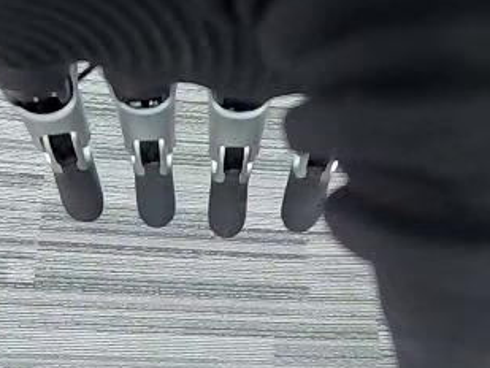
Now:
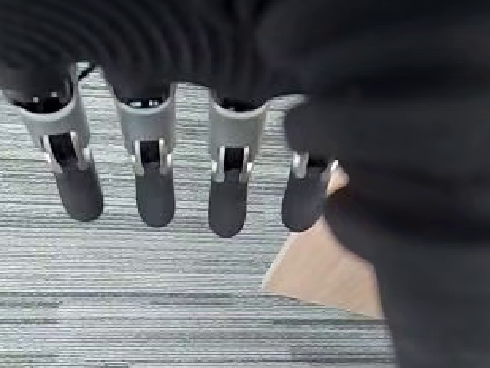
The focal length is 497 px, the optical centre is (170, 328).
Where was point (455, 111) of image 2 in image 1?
on the gripper
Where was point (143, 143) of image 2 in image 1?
on the gripper
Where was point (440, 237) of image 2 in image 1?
on the gripper
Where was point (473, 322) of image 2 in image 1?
on the gripper
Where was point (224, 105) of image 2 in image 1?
on the gripper
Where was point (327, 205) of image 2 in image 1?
on the gripper
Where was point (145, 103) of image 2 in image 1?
on the gripper
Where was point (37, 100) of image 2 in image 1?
on the gripper
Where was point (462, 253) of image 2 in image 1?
on the gripper
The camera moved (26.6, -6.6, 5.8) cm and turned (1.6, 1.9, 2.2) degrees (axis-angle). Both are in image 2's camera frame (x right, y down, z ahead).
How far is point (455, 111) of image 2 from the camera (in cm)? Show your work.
Same point in image 1: it moves with the camera, so can't triangulate
Estimated depth ≈ 4.9 cm
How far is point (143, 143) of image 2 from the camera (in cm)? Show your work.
Same point in image 1: it moves with the camera, so can't triangulate
Estimated depth ≈ 16.1 cm
